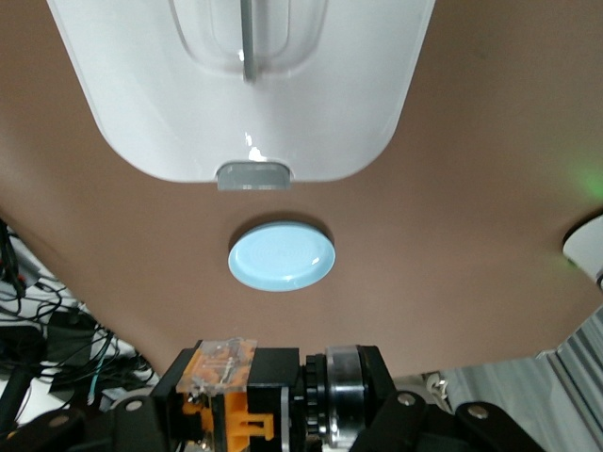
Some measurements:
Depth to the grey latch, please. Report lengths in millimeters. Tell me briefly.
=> Estimated at 316 mm.
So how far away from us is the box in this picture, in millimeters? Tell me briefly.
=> Roughly 263 mm from the viewpoint.
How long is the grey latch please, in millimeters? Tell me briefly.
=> I'd say 64 mm.
